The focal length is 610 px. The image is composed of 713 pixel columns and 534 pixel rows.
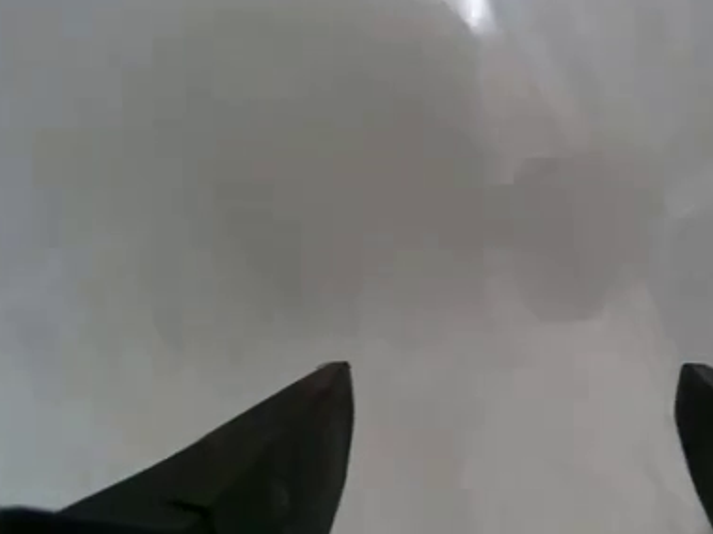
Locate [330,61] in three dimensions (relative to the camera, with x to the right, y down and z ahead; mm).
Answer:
(-4, -36, 110)

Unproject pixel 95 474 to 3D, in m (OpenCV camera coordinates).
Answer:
(-0.054, 0.044, 0.136)

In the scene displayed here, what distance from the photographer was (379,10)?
4.23 inches

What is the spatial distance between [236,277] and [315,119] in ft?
0.11

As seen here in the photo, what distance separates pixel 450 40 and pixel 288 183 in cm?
3.9

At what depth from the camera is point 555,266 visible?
119 millimetres

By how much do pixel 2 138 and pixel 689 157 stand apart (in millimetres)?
126

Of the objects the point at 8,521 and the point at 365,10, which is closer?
the point at 8,521

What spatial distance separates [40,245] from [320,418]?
0.223 ft

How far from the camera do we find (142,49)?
111mm

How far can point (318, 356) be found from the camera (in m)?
0.13

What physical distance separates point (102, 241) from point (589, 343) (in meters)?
0.10

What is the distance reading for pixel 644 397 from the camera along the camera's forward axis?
0.419ft

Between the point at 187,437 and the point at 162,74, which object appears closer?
the point at 162,74

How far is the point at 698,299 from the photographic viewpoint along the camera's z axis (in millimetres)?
120

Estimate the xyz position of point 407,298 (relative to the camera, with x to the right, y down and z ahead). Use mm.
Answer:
(11, 6, 123)

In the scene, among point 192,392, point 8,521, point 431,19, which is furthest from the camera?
point 192,392

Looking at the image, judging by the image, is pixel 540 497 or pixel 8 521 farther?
pixel 540 497

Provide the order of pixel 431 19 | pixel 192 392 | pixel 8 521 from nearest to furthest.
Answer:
pixel 8 521
pixel 431 19
pixel 192 392

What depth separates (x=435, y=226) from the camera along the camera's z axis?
11.8 cm

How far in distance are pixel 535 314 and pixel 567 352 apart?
0.039ft

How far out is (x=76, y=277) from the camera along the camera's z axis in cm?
12.3

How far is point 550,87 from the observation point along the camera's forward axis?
0.11m
